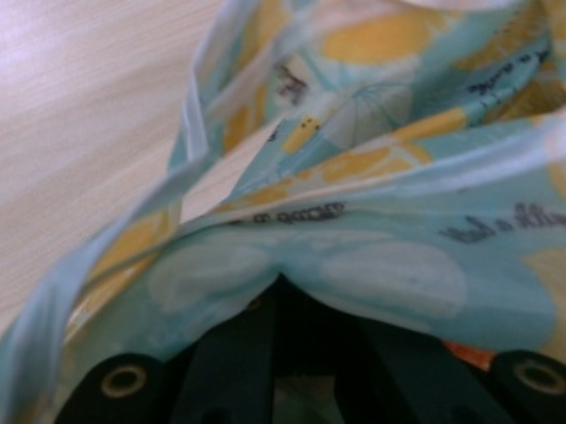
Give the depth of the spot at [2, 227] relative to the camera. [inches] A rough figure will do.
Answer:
6 in
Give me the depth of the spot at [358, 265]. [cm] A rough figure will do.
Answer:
7 cm
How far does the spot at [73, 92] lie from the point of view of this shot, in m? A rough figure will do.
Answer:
0.17 m
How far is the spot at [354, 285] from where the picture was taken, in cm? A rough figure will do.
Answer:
7 cm
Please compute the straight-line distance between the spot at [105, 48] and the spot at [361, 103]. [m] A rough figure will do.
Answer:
0.12 m
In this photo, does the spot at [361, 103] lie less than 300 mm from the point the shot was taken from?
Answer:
Yes
